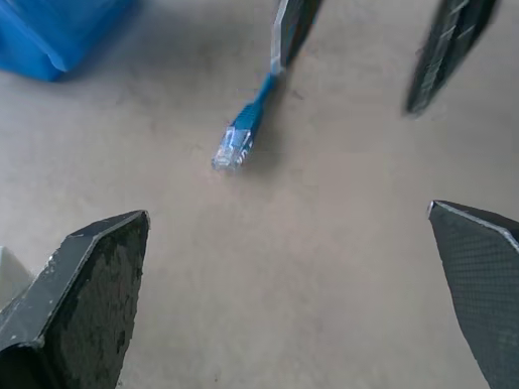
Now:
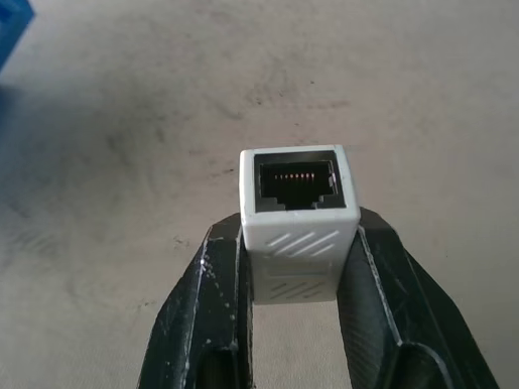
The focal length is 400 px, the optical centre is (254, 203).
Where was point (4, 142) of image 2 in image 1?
[133, 32]
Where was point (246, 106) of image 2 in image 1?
[304, 51]
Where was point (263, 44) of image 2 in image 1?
[335, 10]
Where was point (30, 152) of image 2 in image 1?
[148, 43]
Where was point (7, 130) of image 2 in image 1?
[137, 25]
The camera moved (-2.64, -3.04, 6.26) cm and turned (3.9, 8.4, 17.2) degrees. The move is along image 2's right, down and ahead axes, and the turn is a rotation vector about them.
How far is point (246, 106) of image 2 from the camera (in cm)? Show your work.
Same point in image 1: (304, 51)
Lens distortion: small
With the camera's turn undone = (304, 51) rotated by (-3.9, -8.4, -17.2) degrees = (203, 82)
Shift in x = 203 - 246 = -43 px
Pixels from centre = 203 - 254 = -51 px
Depth = (focal length * move right - pixels from centre * move ahead) / shift = (400 * (-2.64) - (-51) * 6.26) / (-43) = (-1056 - (-319.26)) / (-43) = -736.74 / (-43) = 17.1 cm
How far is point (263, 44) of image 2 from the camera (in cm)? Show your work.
Same point in image 1: (335, 10)
Lens distortion: small
With the camera's turn undone = (335, 10) rotated by (-3.9, -8.4, -17.2) degrees = (221, 38)
Shift in x = 221 - 263 = -42 px
Pixels from centre = 221 - 254 = -33 px
Depth = (focal length * move right - pixels from centre * move ahead) / shift = (400 * (-2.64) - (-33) * 6.26) / (-42) = (-1056 - (-206.58)) / (-42) = -849.42 / (-42) = 20.2 cm
